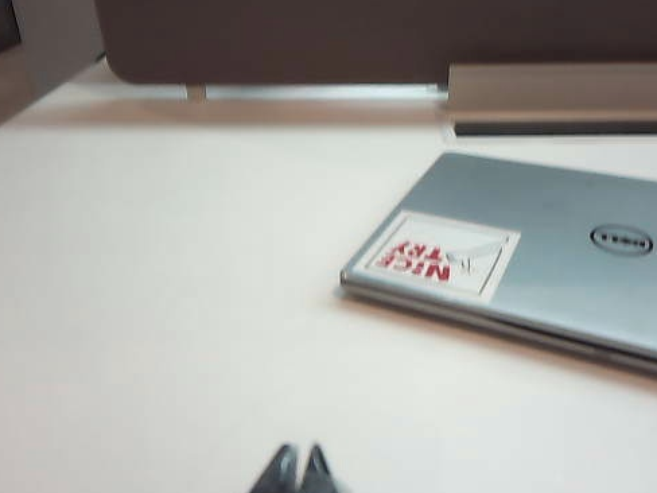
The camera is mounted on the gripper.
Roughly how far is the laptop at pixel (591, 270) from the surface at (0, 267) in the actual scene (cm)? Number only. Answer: 41.1
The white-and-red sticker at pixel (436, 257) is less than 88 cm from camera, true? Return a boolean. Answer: true
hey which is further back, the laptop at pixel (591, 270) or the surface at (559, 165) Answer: surface at (559, 165)
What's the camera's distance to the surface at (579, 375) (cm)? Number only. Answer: 33.5
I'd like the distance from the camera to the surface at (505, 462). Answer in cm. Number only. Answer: 28.6
